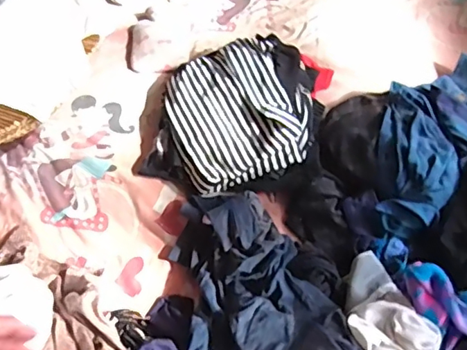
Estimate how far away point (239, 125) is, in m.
0.965
